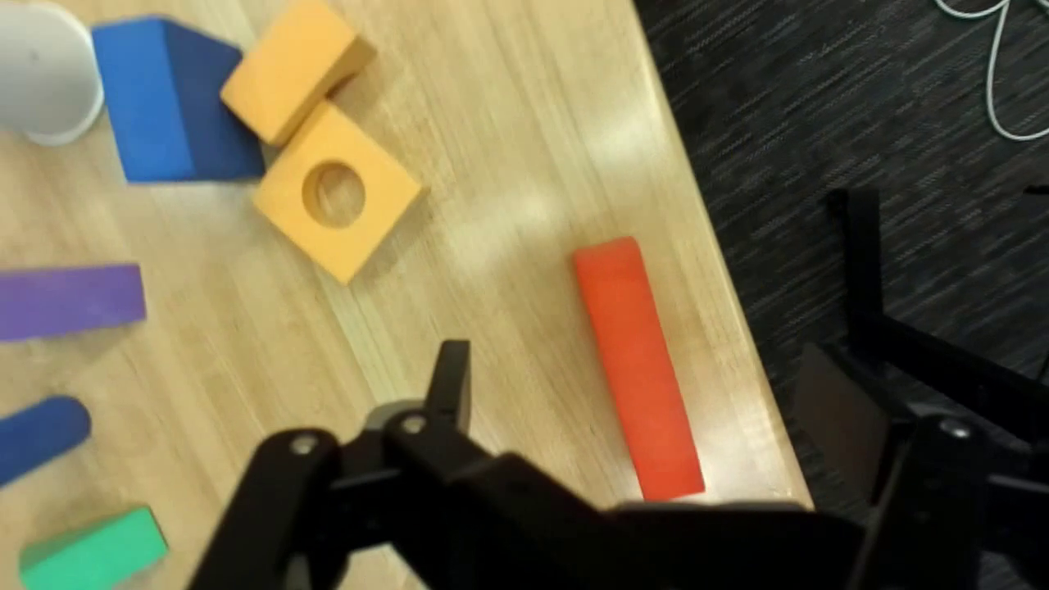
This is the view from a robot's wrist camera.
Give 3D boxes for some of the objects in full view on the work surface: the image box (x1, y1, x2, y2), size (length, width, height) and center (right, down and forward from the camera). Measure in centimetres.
1. blue block: [93, 16, 265, 183]; [7.4, 4.3, 8.2]; [-17.7, -9.9, 32.8] cm

